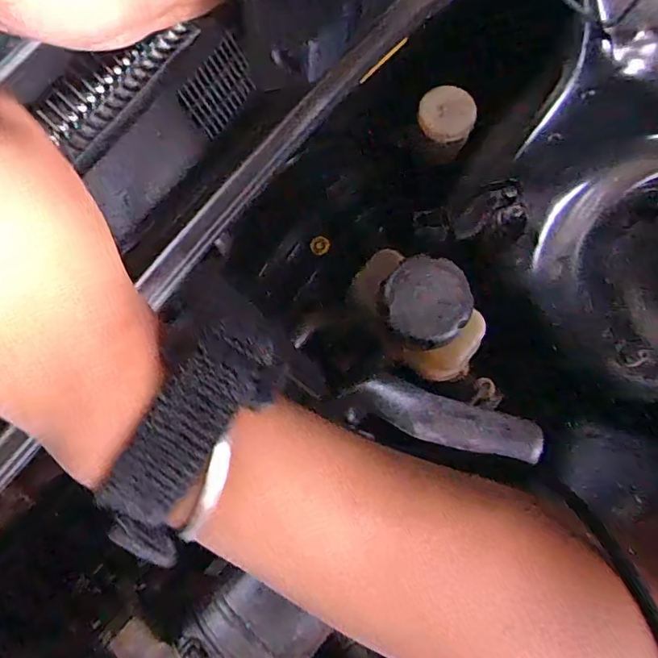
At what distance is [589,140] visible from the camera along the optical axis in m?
0.417

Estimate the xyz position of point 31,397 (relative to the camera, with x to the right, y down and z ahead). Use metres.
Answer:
(-0.078, 0.018, 0.141)

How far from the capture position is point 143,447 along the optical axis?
141 millimetres

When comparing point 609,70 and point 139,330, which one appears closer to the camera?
point 139,330

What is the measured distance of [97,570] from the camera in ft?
1.438

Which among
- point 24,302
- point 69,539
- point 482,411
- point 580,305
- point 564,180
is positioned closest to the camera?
point 24,302

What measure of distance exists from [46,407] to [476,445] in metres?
0.255

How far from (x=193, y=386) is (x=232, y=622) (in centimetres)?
22.3

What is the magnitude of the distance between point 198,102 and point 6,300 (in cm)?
23.4

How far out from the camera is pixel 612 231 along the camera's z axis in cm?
37.6

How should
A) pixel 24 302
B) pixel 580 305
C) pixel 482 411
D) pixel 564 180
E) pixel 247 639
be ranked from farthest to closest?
pixel 564 180, pixel 580 305, pixel 482 411, pixel 247 639, pixel 24 302

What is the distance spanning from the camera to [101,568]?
1.442 ft

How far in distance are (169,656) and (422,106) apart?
1.422 ft

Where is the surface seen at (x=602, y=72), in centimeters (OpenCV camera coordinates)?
(21.5, -20.2, 42.1)

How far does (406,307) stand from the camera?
14.61 inches

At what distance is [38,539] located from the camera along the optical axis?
486 mm

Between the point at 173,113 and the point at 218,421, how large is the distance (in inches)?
9.66

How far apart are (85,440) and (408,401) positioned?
0.231 metres

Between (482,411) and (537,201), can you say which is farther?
(537,201)

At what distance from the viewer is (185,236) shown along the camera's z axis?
0.312m

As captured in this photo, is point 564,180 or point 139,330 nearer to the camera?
point 139,330

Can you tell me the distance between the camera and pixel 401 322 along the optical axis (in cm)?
36.8

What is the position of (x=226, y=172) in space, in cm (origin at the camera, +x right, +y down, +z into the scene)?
(-6.2, -9.6, 32.7)
